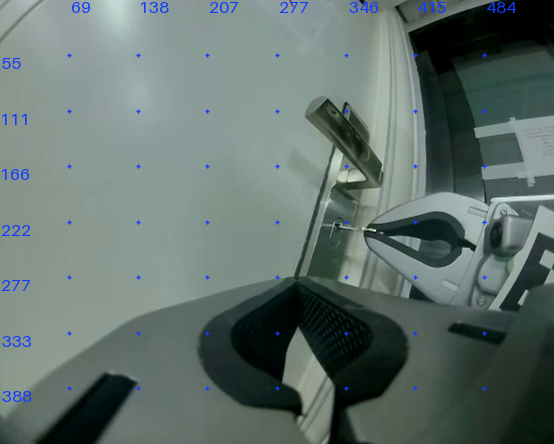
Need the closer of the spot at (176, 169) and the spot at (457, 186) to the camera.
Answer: spot at (176, 169)
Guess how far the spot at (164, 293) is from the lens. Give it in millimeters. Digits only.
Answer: 132
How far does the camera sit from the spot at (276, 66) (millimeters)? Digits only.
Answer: 158
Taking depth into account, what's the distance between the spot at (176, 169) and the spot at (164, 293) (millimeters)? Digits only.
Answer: 103
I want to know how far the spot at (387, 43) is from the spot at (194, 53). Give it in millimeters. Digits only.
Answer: 602
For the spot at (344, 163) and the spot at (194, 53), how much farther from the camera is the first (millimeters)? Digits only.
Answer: 89
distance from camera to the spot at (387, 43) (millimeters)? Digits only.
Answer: 295
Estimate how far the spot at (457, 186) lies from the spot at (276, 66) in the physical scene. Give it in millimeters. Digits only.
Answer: 574
